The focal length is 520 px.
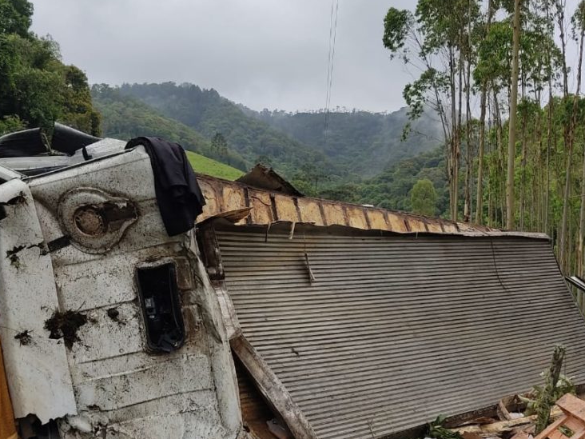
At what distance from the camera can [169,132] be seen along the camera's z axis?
200 feet

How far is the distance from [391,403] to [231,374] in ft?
7.93

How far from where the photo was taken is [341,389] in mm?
4352

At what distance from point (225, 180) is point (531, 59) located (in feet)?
54.3

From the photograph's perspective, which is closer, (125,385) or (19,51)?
(125,385)

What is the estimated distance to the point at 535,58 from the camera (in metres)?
19.0

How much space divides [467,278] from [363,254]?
167 centimetres

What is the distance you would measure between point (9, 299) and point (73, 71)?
112 ft

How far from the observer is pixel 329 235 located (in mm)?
5161

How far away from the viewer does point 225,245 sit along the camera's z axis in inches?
166

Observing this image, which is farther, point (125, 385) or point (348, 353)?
point (348, 353)

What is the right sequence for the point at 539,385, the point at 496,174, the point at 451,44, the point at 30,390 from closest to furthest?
the point at 30,390
the point at 539,385
the point at 451,44
the point at 496,174

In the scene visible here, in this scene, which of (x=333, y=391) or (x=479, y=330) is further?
(x=479, y=330)

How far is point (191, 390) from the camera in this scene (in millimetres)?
2505

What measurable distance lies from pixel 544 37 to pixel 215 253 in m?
18.7

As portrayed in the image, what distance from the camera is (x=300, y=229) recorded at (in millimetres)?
4885

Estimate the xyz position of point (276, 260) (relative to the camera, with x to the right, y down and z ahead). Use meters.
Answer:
(-0.15, 0.36, 4.61)

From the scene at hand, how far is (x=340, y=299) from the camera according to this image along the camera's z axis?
494 centimetres

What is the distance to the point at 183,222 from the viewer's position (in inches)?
98.6

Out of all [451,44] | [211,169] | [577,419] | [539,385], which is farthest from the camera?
[211,169]

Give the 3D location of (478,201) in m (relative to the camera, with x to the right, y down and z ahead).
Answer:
(6.07, -0.58, 17.93)

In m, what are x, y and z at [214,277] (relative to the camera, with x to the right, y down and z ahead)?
(-0.60, 0.45, 3.94)

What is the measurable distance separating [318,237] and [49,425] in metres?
3.09
